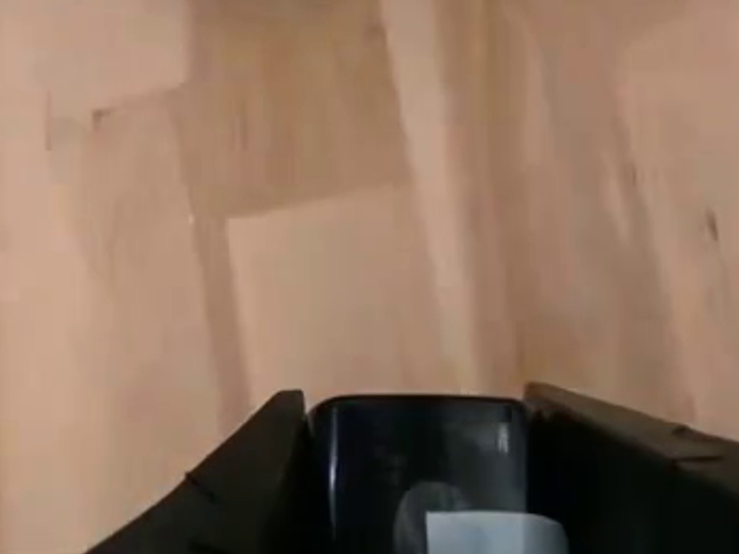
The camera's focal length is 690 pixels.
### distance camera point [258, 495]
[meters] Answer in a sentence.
The estimated depth of point [258, 495] from the camera is 0.066 m.

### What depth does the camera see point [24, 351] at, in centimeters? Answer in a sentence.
Point [24, 351] sits 16.3 cm from the camera.

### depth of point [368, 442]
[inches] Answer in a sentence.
Relative to the camera, point [368, 442] sits at a depth of 3.3 in.

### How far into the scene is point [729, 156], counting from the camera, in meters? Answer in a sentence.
Point [729, 156] appears at a camera distance of 0.138 m.

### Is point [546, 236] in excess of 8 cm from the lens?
Yes

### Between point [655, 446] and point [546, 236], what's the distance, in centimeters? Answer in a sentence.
From point [655, 446] to point [546, 236] it is 7.7 cm.

